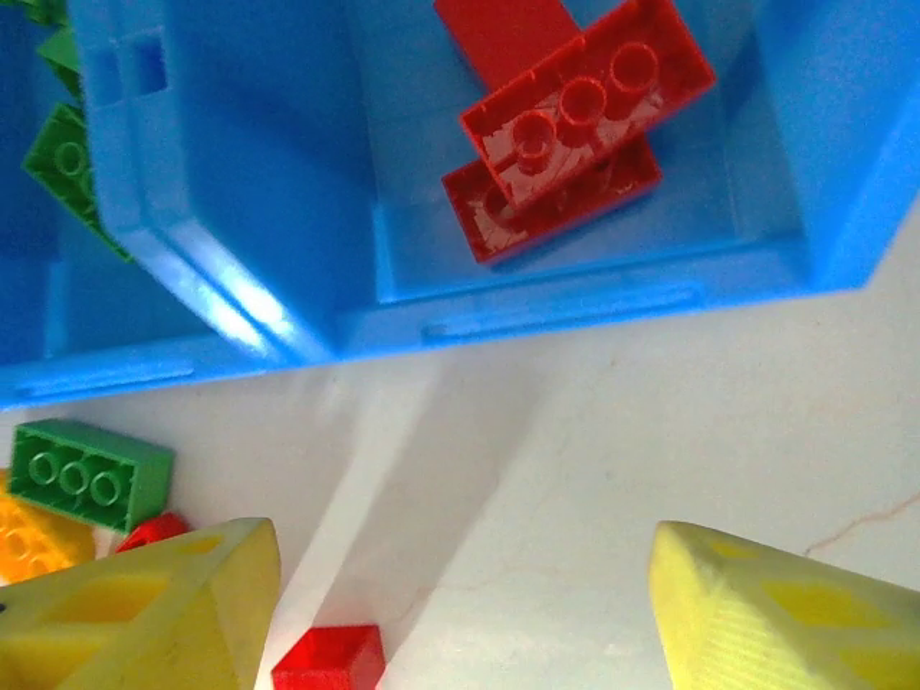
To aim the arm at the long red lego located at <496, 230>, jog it 1.1 cm to the right and 2.1 cm up.
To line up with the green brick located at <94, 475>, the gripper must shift left.
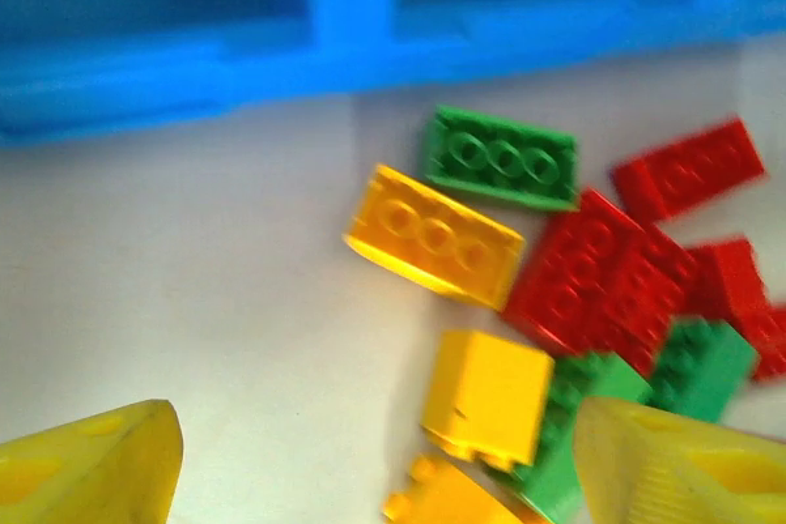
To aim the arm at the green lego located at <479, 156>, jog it 4.2 cm to the right and 1.1 cm up.
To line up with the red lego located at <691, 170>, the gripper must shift right.
